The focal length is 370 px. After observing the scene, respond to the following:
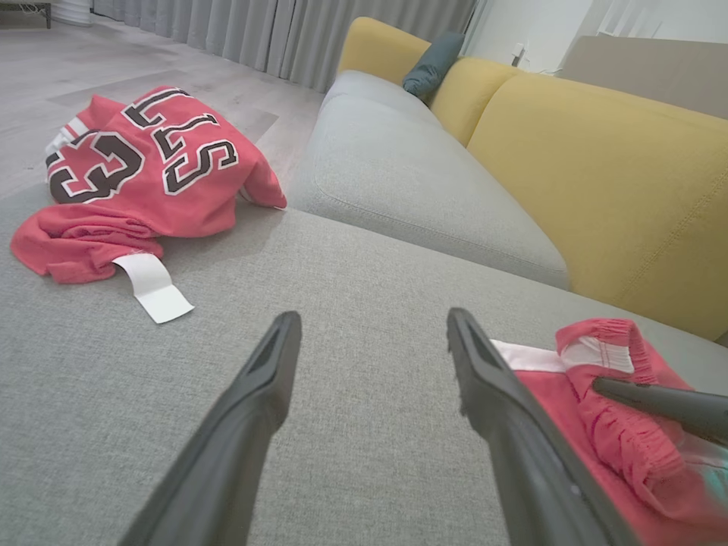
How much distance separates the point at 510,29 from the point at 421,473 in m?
2.816

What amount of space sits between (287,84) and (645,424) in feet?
11.862

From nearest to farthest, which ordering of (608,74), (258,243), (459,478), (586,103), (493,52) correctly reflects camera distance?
(459,478) < (258,243) < (586,103) < (608,74) < (493,52)

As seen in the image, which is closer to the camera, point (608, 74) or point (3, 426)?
point (3, 426)

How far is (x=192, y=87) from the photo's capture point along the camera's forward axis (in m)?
2.165

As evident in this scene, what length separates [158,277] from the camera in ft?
0.821

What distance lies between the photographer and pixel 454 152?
3.857 ft

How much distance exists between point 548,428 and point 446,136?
149.6cm

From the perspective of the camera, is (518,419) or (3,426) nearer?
(518,419)

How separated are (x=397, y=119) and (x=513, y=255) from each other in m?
0.793

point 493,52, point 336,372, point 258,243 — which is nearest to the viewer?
point 336,372

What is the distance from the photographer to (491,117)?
57.15 inches

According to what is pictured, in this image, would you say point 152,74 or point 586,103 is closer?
point 586,103

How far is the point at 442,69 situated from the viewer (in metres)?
2.219

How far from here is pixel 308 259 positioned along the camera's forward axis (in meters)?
0.340

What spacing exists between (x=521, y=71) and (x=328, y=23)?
241.0 centimetres

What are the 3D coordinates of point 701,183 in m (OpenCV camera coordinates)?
(0.555, -0.147, 0.582)

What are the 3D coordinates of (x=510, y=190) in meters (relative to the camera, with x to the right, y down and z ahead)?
(0.447, -0.250, 1.127)

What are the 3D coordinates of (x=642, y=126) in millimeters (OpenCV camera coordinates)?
(569, -301, 738)

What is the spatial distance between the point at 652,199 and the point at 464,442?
668 mm

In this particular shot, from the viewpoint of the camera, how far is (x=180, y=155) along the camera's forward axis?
277 mm

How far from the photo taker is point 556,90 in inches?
43.36

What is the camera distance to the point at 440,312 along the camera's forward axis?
332mm
